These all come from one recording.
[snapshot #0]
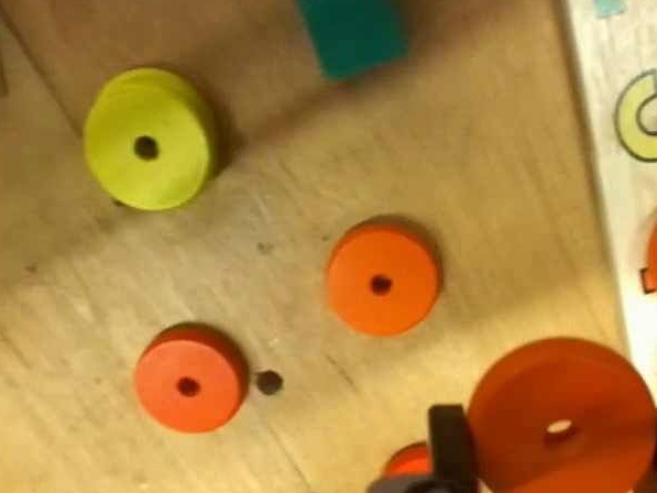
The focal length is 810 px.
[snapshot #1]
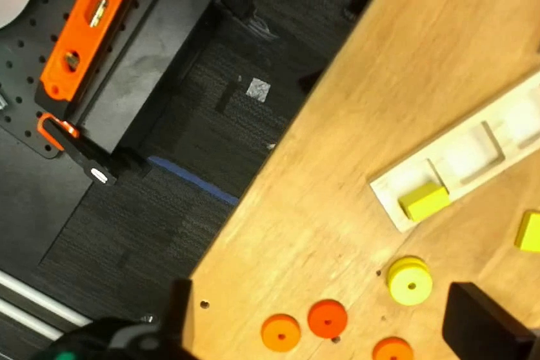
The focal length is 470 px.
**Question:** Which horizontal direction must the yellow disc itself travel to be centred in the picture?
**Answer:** left

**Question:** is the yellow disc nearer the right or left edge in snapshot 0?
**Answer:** left

